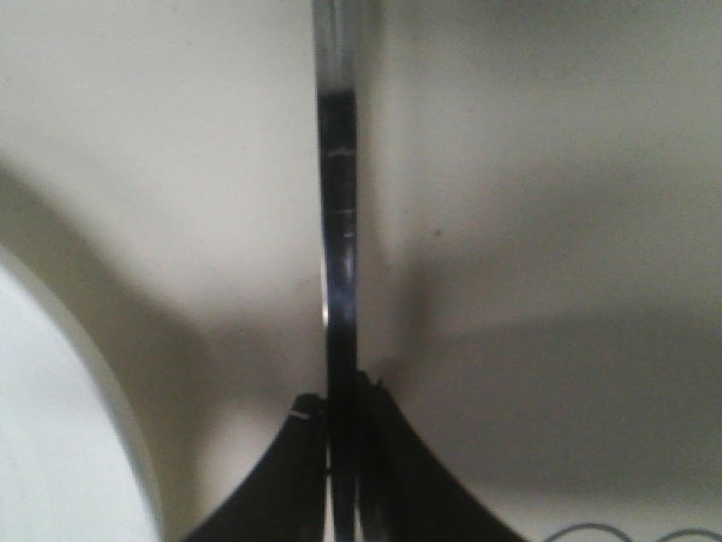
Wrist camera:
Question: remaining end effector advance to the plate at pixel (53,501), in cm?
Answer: About 1.5 cm

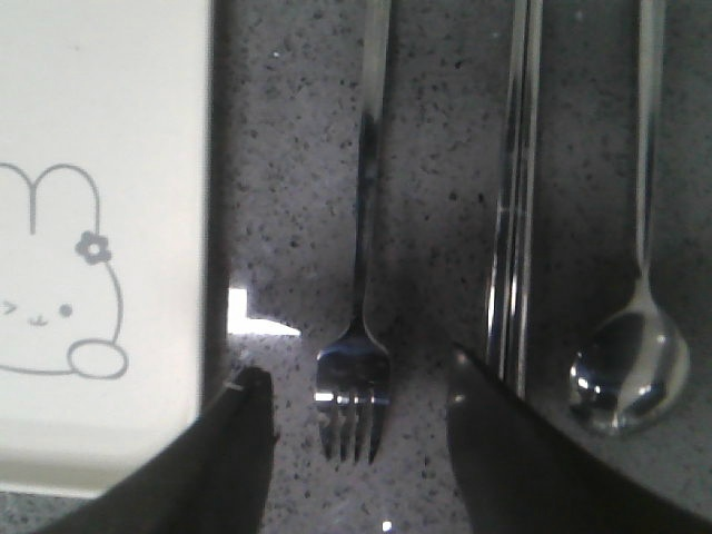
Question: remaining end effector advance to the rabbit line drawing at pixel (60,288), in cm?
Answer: About 7.4 cm

